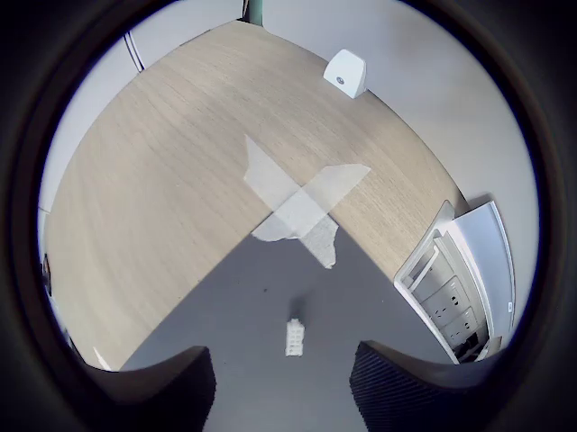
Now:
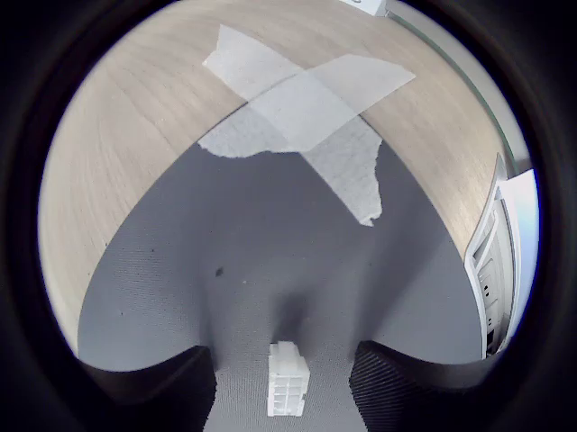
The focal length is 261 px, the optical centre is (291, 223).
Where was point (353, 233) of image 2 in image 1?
[323, 271]
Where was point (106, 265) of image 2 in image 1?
[199, 291]
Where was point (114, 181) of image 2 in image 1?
[201, 247]
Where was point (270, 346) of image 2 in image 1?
[288, 322]
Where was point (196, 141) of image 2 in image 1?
[250, 232]
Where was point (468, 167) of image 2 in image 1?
[401, 226]
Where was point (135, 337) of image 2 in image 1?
[215, 327]
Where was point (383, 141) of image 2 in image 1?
[339, 226]
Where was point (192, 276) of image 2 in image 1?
[253, 292]
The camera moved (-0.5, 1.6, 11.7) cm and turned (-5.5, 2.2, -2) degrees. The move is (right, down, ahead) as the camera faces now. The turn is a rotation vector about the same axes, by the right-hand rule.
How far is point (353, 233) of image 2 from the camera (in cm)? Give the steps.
Match in image 1: (323, 271)
Lens distortion: small
With the camera's turn undone = (323, 271) rotated by (5.5, -2.2, 2) degrees = (311, 246)
Shift in x = 311 - 353 = -42 px
Pixels from centre = 311 - 291 = 20 px
Depth = (focal length * move right - pixels from centre * move ahead) / shift = (261 * (-0.5) - 20 * 11.7) / (-42) = (-130.5 - 234) / (-42) = -364.5 / (-42) = 8.7 cm
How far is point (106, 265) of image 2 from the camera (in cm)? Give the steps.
Match in image 1: (199, 291)
Lens distortion: too large to triangulate
Depth by eye: about 7.6 cm
